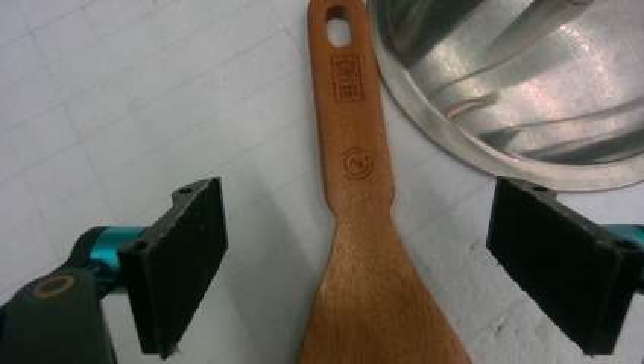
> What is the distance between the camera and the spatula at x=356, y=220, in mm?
The camera sees the spatula at x=356, y=220 at a depth of 112 mm.
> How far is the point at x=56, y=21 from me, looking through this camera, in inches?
Relative to the camera, the point at x=56, y=21 sits at a depth of 5.7 in.
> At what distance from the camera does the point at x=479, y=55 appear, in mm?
The range from the camera to the point at x=479, y=55 is 129 mm.
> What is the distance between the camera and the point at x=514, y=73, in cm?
The z-distance from the camera to the point at x=514, y=73 is 12.7 cm.
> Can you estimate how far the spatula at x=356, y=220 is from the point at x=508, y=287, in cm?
A straight line from the point at x=508, y=287 to the spatula at x=356, y=220 would be 5.8 cm long.
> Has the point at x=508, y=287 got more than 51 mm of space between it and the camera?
yep
